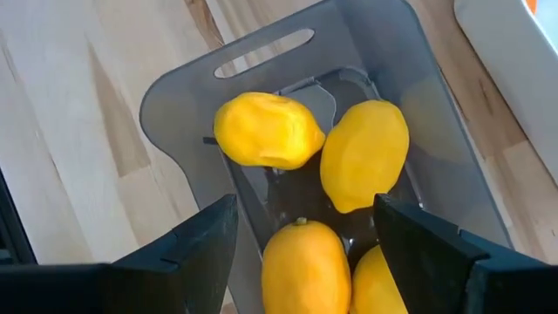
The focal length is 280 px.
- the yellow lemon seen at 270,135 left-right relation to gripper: Left
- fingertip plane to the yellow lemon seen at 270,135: 0.059 m
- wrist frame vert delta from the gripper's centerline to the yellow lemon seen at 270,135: Up by 0.011 m
